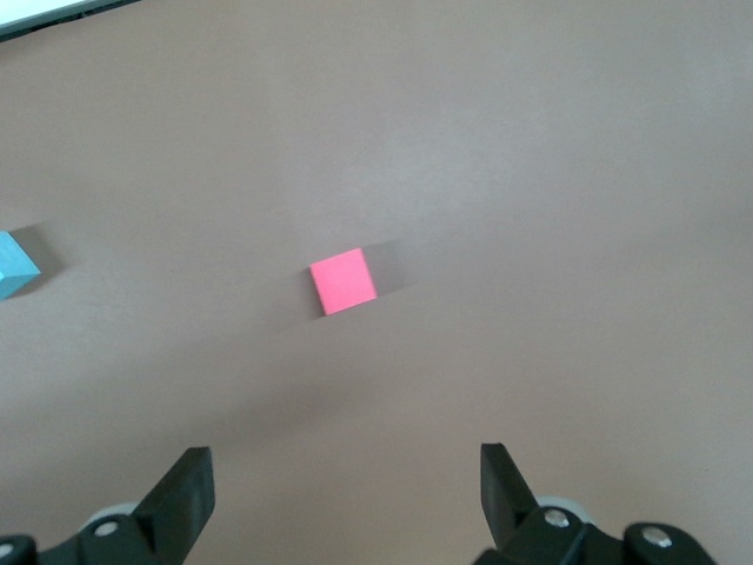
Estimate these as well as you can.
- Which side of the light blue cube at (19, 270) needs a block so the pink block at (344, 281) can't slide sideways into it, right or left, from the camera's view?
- Right
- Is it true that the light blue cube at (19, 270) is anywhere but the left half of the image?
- No
